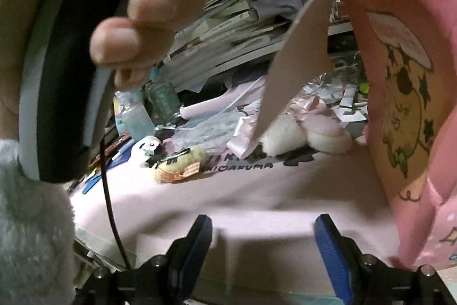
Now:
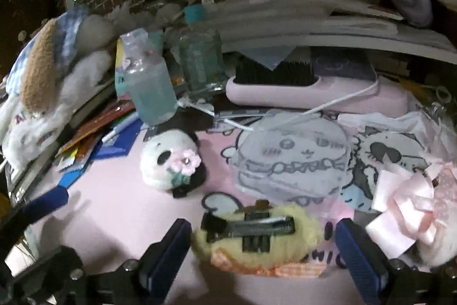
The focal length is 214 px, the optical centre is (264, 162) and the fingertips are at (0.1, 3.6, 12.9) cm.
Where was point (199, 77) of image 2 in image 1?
[166, 110]
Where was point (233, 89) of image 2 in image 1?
[184, 110]
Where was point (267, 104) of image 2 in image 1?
[203, 113]
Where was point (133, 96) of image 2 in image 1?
[128, 128]
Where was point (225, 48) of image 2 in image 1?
[178, 89]
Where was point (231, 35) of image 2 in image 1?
[179, 80]
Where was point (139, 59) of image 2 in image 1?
[127, 104]
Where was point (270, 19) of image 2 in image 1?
[199, 62]
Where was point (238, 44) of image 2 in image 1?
[184, 84]
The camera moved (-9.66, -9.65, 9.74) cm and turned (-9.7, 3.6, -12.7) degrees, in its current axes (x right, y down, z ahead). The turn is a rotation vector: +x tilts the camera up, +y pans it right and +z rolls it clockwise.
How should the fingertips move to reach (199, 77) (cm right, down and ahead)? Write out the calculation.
In image 1: (166, 110)
Lens distortion: too large to triangulate
Depth by eye ≈ 23.1 cm
Right of the camera ≈ -7.7 cm
Down from the camera ≈ -10.1 cm
From the fingertips = (right, down, depth) - fingertips = (-7.7, -10.1, 23.1) - (0.1, 3.6, 12.9) = (-7.8, -13.7, 10.2) cm
Between the fingers? no
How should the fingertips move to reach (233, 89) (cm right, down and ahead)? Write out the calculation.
In image 1: (184, 110)
Lens distortion: too large to triangulate
Depth by eye ≈ 20.6 cm
Right of the camera ≈ -3.1 cm
Down from the camera ≈ -7.4 cm
From the fingertips = (right, down, depth) - fingertips = (-3.1, -7.4, 20.6) - (0.1, 3.6, 12.9) = (-3.2, -11.0, 7.7) cm
Between the fingers? no
